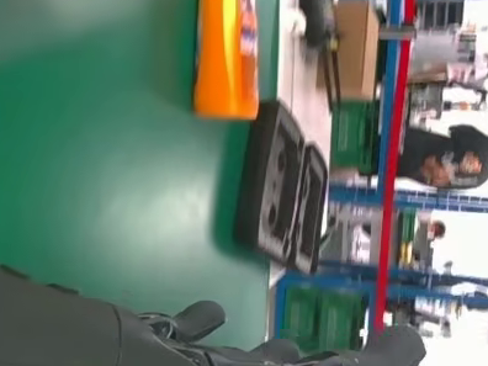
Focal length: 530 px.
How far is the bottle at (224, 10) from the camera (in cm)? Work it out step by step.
Physical size: about 7.1 cm
Endpoints: (200, 10), (255, 11)
Apparent size = sqrt((255 - 200)^2 + (11 - 10)^2) = 55 px
Distance from the camera = focal length * physical size / apparent size = 530 * 7.1 / 55 = 68.4 cm
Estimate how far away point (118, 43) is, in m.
0.532
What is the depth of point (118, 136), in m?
0.556
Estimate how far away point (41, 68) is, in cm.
43.3
